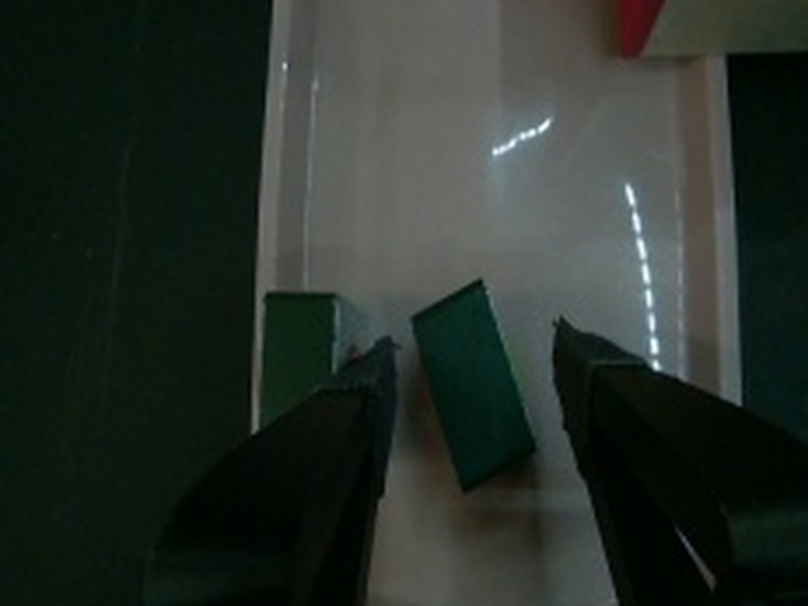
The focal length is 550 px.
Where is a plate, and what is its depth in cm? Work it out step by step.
Pixel: (456, 162)
Opposite edges: (257, 283), (732, 283)
Apparent size = 732 - 257 = 475 px
Physical size ≈ 14.8 cm
Depth = focal length × physical size / apparent size = 550 × 14.8 / 475 = 17.1 cm
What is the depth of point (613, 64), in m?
0.186
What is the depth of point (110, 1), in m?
0.204
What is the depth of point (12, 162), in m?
0.196
